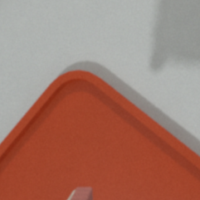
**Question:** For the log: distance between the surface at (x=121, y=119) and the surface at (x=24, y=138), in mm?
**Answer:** 77 mm

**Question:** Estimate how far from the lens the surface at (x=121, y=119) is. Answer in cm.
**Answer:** 21.9 cm

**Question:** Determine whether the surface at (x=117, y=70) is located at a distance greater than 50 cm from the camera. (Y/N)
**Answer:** N

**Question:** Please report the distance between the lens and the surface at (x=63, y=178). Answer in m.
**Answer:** 0.227 m

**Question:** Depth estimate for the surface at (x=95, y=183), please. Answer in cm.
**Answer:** 22.0 cm

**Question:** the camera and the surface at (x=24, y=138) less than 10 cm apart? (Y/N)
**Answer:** N

